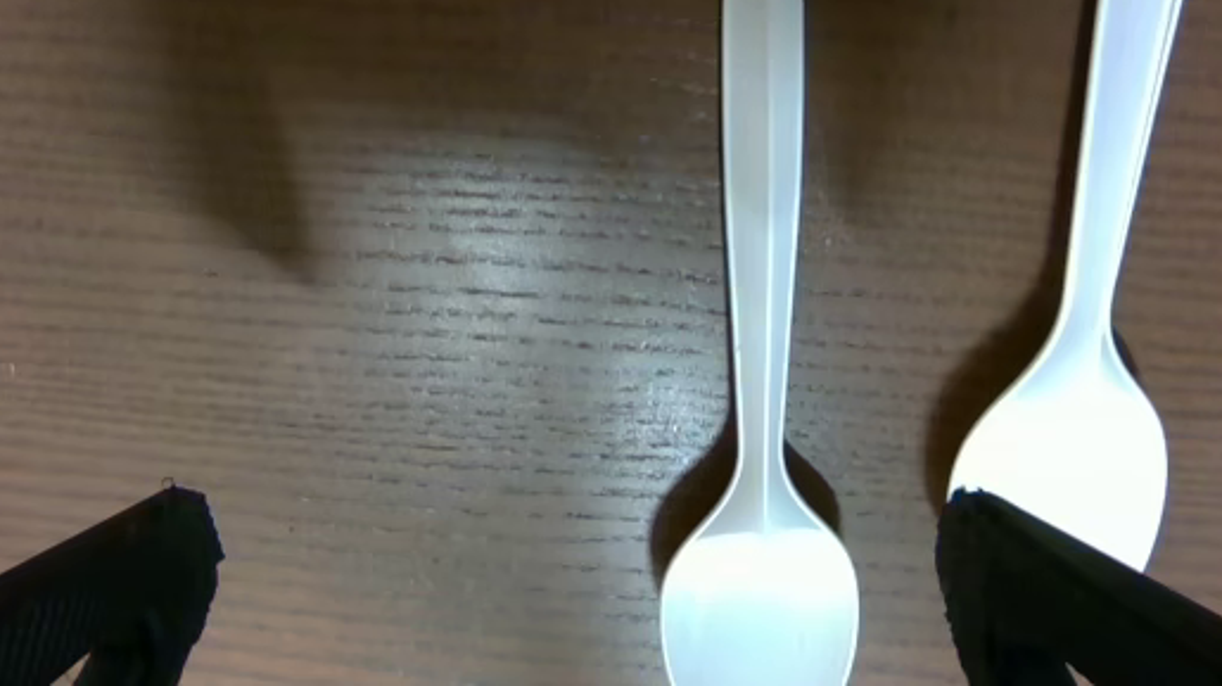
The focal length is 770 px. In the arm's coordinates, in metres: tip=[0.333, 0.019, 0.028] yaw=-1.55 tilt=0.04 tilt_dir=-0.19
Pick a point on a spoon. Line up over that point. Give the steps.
Spoon: pixel (1066, 452)
Going straight down, the gripper lands at: (560, 361)
Offset right in the picture ~ 0.090 m
Offset up in the picture ~ -0.014 m
Picture right, in the arm's axes = (cos(yaw), sin(yaw)) = (cos(-1.55), sin(-1.55)) = (0.021, -1.000)
Picture up, in the arm's axes = (-sin(yaw), cos(yaw)) = (1.000, 0.021)
Move = offset right * picture right + offset up * picture up = 0.090 * (0.021, -1.000) + (-0.014) * (1.000, 0.021) = (-0.012, -0.090) m
New position = tip + move = (0.333, 0.019) + (-0.012, -0.090) = (0.321, -0.071) m
Distance to move = sqrt((-0.012)**2 + (-0.090)**2) = 0.091 m
Lined up already (within 0.02 m)? 0.091 >= 0.02, so no
